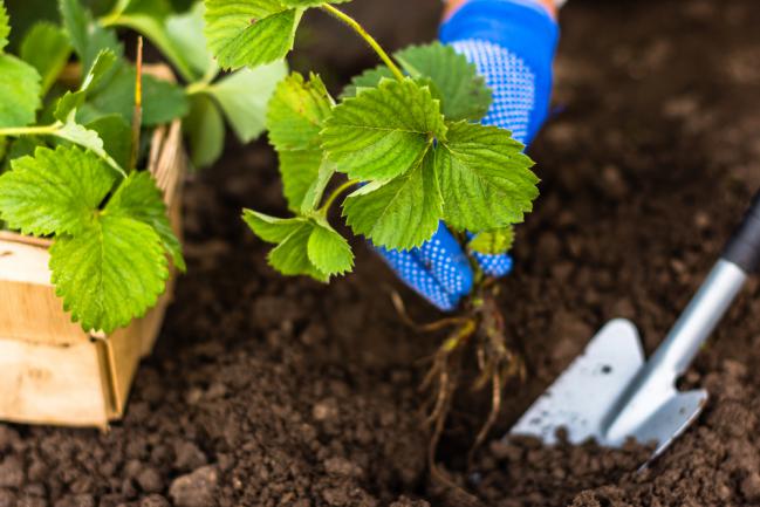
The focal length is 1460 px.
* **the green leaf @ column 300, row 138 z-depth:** 76.2 cm
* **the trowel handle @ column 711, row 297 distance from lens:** 85.3 cm
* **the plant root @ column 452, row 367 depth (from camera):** 87.0 cm
